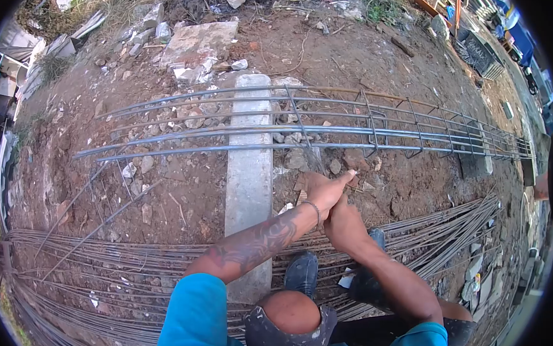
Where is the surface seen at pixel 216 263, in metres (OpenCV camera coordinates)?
(-0.087, 0.135, 0.258)

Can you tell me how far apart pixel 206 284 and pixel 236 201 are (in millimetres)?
216

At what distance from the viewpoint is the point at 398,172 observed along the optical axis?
2.281 ft

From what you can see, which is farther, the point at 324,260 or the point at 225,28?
the point at 225,28

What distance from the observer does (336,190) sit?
0.336 meters

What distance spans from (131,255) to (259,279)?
1.788 feet

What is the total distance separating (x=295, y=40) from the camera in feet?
2.649

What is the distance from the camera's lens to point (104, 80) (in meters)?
0.778

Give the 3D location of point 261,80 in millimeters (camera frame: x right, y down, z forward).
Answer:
(-39, -255, 496)

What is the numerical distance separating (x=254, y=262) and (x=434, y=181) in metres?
0.916

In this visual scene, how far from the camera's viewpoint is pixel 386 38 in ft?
2.745

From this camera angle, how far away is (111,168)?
2.069 feet

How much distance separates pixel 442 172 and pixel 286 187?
2.653 ft

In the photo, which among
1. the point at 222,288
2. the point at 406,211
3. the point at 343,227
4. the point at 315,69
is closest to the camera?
the point at 222,288

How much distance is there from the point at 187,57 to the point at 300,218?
0.951 metres

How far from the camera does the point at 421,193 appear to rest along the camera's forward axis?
710mm

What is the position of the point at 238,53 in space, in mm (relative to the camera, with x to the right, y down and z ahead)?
(-172, -567, 793)

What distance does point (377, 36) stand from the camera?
2.670 ft

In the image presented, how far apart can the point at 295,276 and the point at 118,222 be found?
724 millimetres

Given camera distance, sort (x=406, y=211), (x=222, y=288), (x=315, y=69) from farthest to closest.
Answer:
(x=315, y=69) → (x=406, y=211) → (x=222, y=288)

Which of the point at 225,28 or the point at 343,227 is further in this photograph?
the point at 225,28

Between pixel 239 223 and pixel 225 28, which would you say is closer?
pixel 239 223

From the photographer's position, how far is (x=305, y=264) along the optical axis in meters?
0.540
